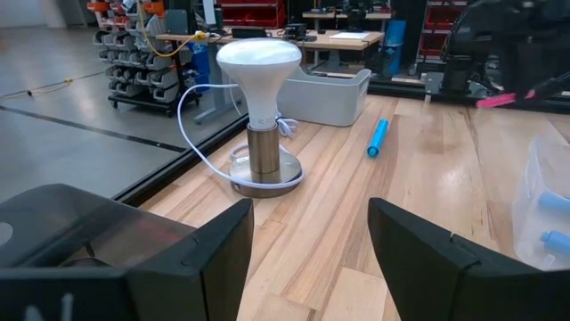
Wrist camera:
What is the forward (approach-axis) distance from the jaw tips to the lamp at (258, 61)?
8.4 in or so.
right of the claw: the lamp at (258, 61)?
no
